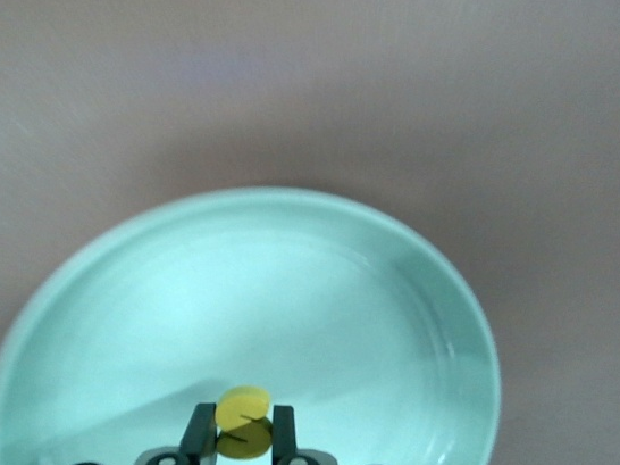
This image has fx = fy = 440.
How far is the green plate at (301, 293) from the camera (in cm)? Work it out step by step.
Real size ≈ 19.5 cm
Edges: (4, 342), (496, 353)
Apparent size = √((496 − 4)² + (353 − 342)²) = 492 px
Distance from the camera = focal length × real size ÷ apparent size = 440 × 19.5 ÷ 492 = 17.4 cm
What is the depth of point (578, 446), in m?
0.232
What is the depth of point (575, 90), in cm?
18.1
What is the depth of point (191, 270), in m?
0.168
